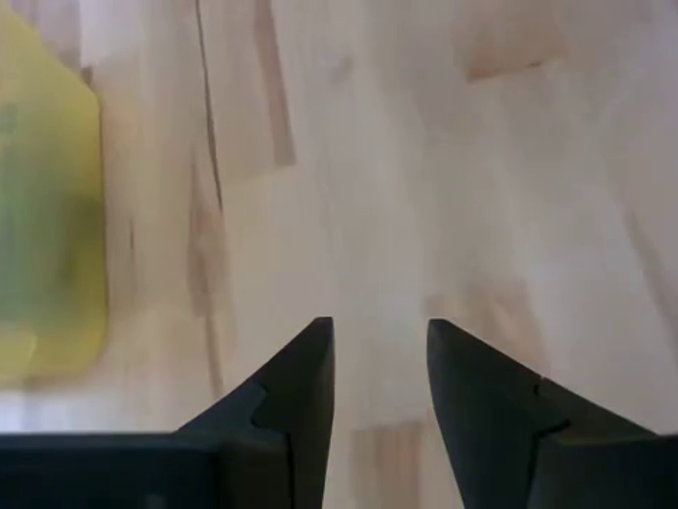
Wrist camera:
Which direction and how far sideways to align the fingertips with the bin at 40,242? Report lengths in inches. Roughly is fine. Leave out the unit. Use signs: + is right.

-6

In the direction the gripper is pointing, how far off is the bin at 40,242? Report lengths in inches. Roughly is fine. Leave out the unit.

4

